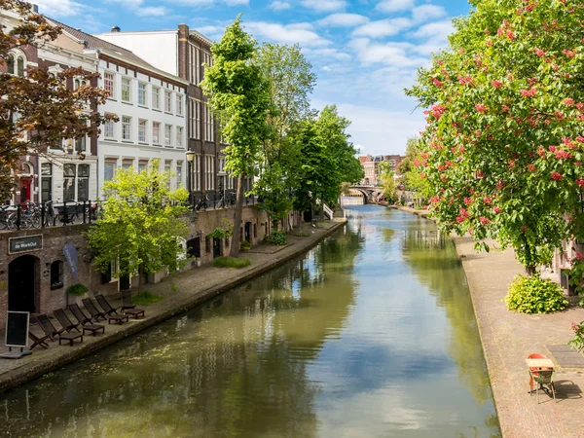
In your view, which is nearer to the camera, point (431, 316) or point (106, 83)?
point (431, 316)

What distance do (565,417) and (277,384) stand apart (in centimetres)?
721

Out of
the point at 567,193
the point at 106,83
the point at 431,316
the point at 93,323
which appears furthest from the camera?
the point at 106,83

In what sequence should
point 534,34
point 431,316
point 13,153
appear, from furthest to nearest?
point 431,316 → point 13,153 → point 534,34

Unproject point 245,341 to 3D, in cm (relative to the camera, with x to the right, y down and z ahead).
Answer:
(-161, 426, 2106)

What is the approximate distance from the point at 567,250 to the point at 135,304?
65.9 feet

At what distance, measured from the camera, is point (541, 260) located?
22328mm

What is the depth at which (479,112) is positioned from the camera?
10656 mm

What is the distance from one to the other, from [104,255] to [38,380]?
311 inches

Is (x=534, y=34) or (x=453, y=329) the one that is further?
(x=453, y=329)

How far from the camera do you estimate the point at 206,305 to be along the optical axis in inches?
1049

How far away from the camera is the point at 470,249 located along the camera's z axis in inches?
1797

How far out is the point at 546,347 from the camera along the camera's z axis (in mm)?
16859

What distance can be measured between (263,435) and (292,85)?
4190cm

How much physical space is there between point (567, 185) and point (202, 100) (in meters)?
40.6

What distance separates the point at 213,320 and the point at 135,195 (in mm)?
5922

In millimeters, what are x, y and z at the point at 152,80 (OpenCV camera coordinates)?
(-9111, -9047, 39406)

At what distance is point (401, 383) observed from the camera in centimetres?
1628

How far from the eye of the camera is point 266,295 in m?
29.6

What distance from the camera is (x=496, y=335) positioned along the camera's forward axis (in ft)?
61.4

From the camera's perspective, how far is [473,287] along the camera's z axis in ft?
92.4

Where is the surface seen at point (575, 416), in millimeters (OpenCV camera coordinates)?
(5724, 3976, 12188)

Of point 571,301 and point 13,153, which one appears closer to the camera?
point 13,153
